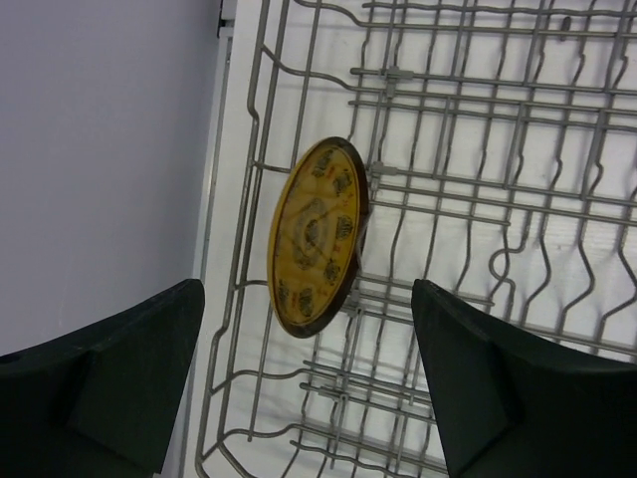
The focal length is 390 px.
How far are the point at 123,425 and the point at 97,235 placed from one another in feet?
0.87

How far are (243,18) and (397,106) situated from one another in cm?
17.8

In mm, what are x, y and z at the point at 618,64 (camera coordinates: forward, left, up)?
(295, -228, 138)

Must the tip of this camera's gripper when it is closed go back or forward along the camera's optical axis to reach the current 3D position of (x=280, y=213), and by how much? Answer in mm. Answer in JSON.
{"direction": "forward", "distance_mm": 87}

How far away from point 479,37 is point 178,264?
35.4 centimetres

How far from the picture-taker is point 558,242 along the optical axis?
0.32 m

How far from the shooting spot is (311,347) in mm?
378

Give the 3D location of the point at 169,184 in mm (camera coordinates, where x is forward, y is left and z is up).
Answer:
(378, 148, 58)

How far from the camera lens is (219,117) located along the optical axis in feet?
1.32

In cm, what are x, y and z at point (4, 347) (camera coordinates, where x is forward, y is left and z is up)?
(26.1, 21.5, -7.0)

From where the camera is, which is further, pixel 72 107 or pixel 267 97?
pixel 267 97

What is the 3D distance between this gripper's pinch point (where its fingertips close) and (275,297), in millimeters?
99

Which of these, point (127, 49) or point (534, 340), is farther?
point (127, 49)

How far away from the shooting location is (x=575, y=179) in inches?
12.13

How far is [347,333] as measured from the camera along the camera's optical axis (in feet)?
1.19

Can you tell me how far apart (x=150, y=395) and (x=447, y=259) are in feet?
0.93

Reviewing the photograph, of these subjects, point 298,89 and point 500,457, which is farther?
point 298,89

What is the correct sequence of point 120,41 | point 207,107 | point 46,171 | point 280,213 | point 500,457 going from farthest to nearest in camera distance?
1. point 207,107
2. point 120,41
3. point 46,171
4. point 280,213
5. point 500,457

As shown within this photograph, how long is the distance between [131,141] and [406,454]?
372 mm

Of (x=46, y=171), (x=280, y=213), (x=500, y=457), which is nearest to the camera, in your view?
(x=500, y=457)

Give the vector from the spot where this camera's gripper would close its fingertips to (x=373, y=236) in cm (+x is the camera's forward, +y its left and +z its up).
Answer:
(20.6, -5.4, 2.3)

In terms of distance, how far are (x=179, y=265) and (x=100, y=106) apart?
175 mm

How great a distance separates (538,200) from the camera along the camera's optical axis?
1.038 ft

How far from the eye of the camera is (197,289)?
145 mm

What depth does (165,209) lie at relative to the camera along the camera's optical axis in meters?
0.38

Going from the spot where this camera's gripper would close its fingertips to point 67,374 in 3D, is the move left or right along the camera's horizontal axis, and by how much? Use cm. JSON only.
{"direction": "left", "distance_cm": 4.1}

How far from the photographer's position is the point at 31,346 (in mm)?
278
